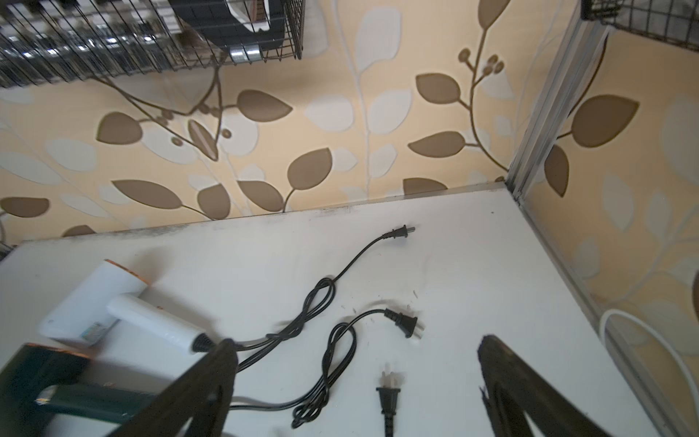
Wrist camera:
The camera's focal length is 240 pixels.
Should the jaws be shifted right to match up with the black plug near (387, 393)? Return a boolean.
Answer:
true
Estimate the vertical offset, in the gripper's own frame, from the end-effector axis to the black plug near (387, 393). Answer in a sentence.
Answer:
The up/down offset of the black plug near (387, 393) from the tool axis, in the gripper's own frame, is 23 centimetres down.
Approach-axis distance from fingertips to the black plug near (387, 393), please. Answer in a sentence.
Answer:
The gripper's remaining advance to be level with the black plug near (387, 393) is 12 centimetres.
